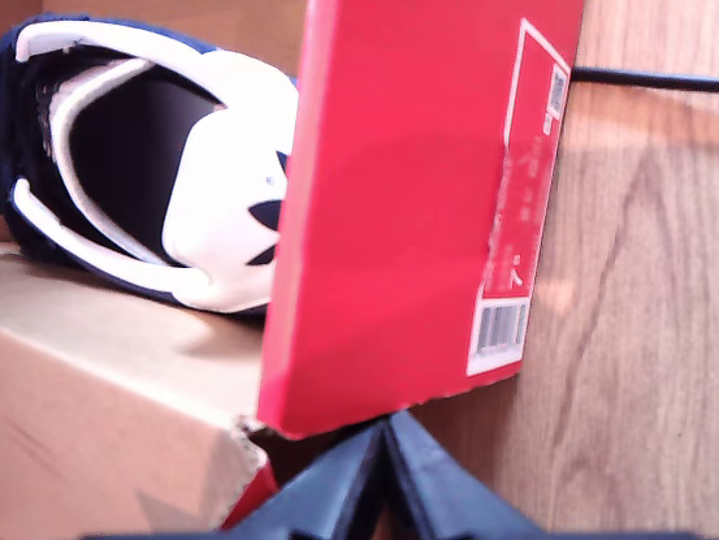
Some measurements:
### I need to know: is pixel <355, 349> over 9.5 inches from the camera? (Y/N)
N

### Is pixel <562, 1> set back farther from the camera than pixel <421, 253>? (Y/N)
Y

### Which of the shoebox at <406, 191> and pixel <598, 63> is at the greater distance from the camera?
pixel <598, 63>

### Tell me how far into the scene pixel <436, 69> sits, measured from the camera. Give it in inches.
4.4 inches

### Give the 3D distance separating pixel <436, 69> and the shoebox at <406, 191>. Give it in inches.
0.9 inches

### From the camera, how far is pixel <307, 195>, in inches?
3.6 inches

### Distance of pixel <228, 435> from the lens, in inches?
3.8 inches

